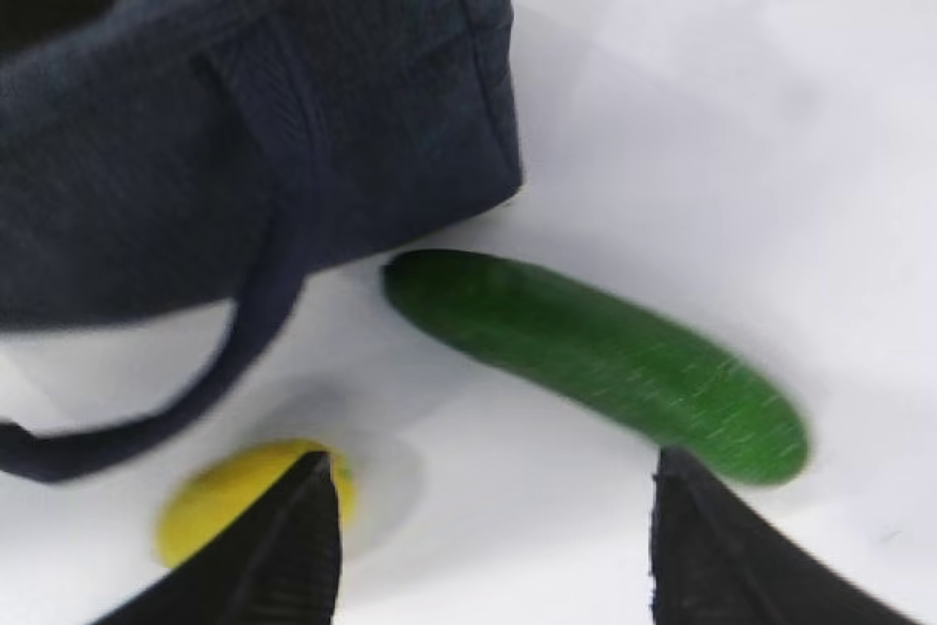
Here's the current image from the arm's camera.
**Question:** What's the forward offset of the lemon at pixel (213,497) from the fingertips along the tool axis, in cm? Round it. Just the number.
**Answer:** 11

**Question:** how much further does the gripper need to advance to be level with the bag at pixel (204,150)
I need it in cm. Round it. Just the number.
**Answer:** 10

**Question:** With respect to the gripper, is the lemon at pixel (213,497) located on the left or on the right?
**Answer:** left

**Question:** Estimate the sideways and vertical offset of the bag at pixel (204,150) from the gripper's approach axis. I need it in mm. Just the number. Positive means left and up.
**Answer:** [69, 38]

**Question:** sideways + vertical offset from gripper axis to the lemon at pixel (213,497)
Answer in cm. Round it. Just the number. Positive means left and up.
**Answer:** [9, -8]

